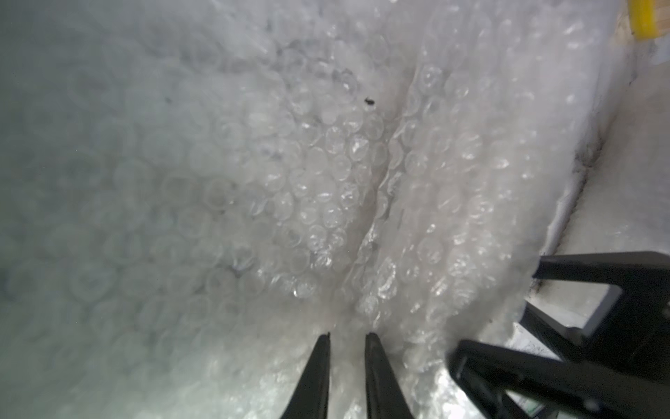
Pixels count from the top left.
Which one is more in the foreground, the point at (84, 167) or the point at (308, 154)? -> point at (84, 167)
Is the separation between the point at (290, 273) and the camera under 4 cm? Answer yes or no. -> no
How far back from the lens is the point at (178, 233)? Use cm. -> 7.8
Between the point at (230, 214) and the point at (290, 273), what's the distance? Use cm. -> 3.4
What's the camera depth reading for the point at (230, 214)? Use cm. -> 8.5
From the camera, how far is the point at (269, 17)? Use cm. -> 7.8
